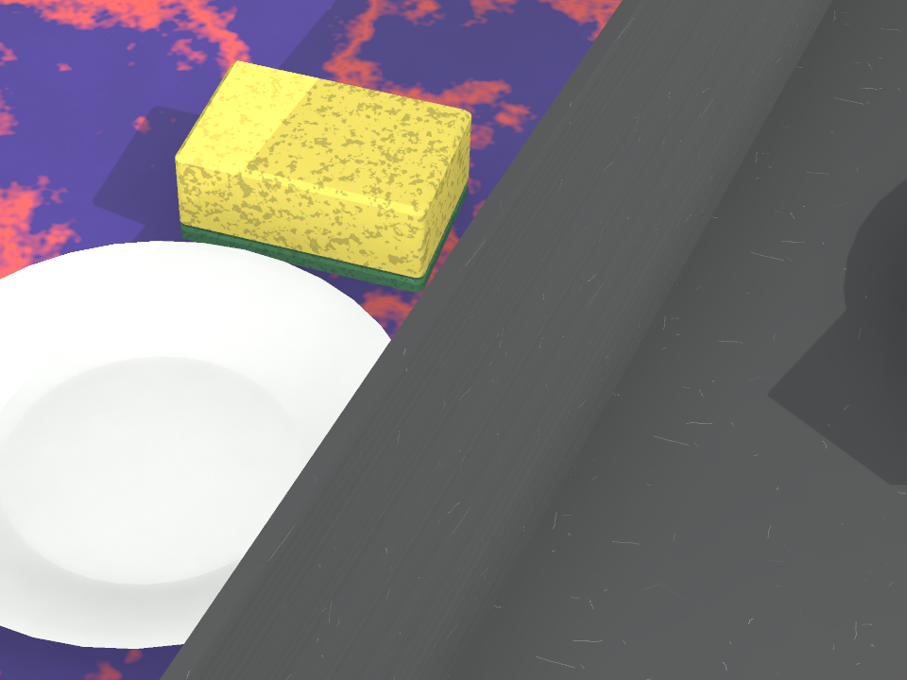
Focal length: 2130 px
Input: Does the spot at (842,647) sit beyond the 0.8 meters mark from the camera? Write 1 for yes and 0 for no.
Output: 0
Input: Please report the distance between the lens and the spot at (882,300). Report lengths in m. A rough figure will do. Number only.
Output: 0.72
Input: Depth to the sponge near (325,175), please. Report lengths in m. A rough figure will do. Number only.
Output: 0.71
